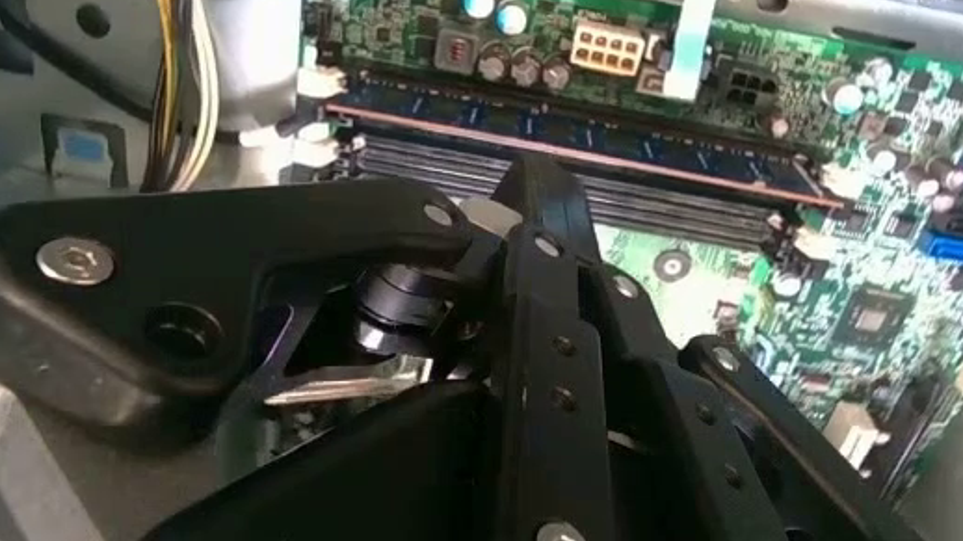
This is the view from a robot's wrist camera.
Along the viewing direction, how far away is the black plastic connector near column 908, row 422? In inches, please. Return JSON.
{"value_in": 10.1}
